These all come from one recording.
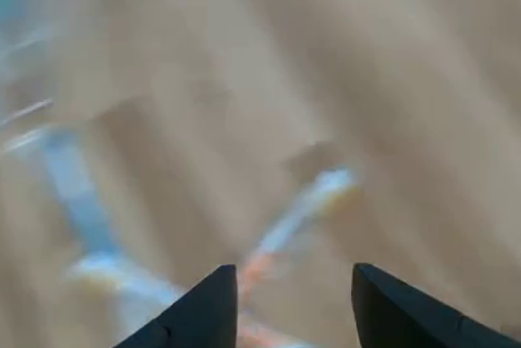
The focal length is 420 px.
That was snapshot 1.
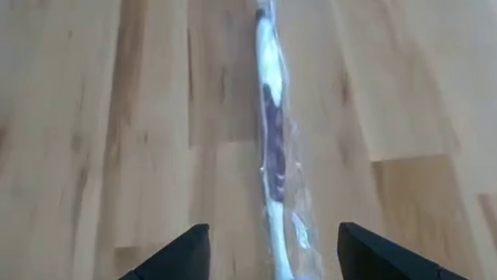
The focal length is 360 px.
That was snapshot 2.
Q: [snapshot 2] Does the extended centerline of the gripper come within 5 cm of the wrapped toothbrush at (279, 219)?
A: yes
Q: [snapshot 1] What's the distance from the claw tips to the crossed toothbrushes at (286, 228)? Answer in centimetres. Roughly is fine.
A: ~15 cm
